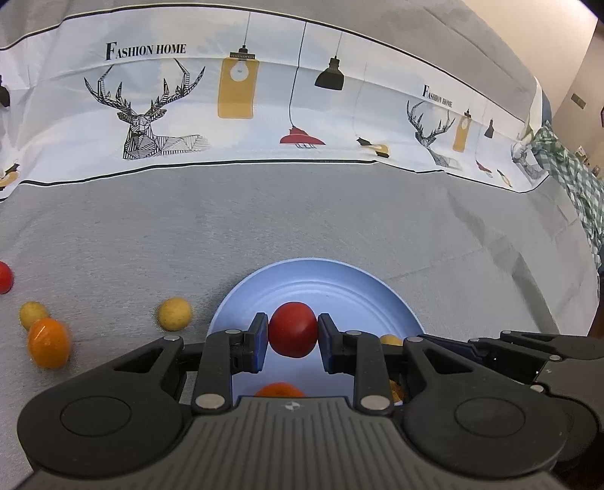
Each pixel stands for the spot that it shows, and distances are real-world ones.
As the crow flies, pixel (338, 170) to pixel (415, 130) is 337 millimetres.
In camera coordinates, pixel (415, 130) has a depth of 597 millimetres.
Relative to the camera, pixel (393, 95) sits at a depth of 513 millimetres.
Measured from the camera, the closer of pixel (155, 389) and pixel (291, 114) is pixel (155, 389).
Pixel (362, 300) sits 272 millimetres from the camera.
